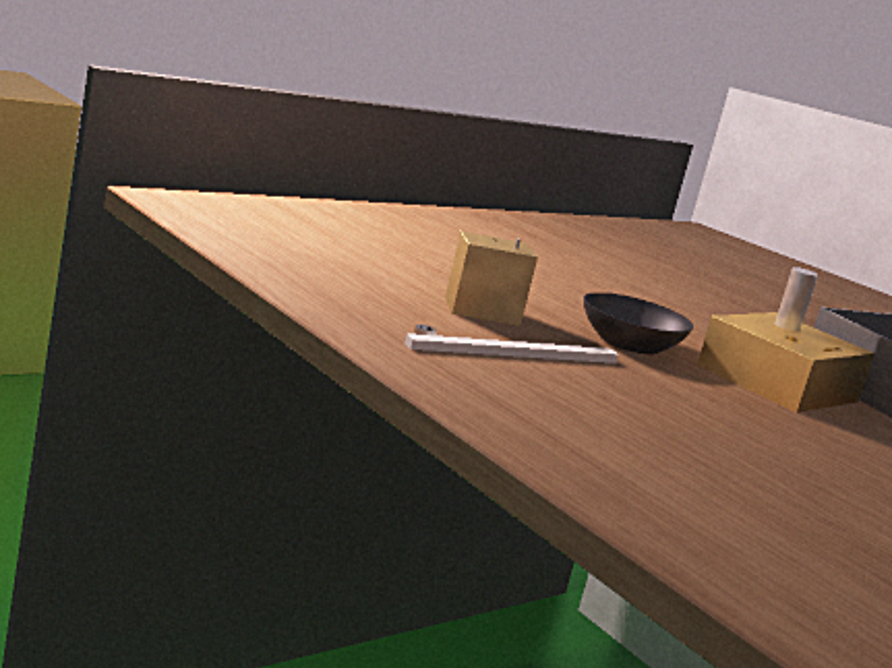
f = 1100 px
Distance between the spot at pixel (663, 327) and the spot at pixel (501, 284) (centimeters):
20
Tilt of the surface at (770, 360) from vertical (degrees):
0
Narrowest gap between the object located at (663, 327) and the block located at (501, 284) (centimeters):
6
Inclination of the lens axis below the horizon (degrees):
17
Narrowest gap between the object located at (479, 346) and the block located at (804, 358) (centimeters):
11
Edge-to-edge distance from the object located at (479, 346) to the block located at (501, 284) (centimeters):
8
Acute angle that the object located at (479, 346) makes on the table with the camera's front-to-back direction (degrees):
61
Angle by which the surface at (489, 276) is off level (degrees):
90
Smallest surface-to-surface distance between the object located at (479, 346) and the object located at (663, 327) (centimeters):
3
